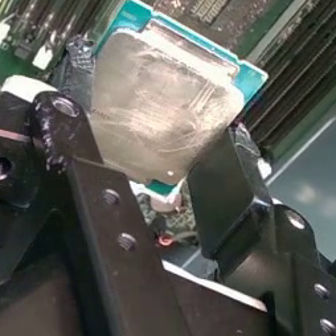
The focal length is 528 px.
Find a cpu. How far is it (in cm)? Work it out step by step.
Position in the image: (159, 100)
Opposite edges: (94, 64), (215, 135)
Size in the image = sqrt((215 - 94)^2 + (135 - 64)^2) = 140 px
Physical size: about 4.0 cm
Distance = focal length * physical size / size in the image = 528 * 4.0 / 140 = 15.1 cm
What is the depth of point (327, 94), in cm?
27.9
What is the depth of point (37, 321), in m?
0.067
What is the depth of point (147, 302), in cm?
6.9
